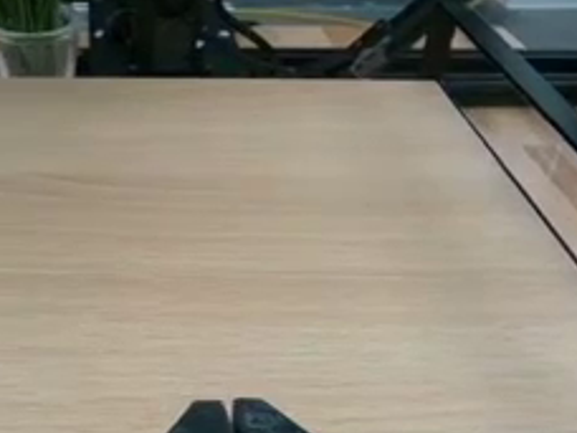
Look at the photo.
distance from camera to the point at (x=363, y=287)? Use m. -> 0.237 meters
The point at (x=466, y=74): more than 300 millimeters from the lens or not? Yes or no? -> yes
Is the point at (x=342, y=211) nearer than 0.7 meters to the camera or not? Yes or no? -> yes
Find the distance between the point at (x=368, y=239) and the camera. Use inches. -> 10.1 inches
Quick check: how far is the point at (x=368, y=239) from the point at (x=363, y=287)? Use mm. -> 25 millimeters
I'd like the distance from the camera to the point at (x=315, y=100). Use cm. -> 33.8 centimeters
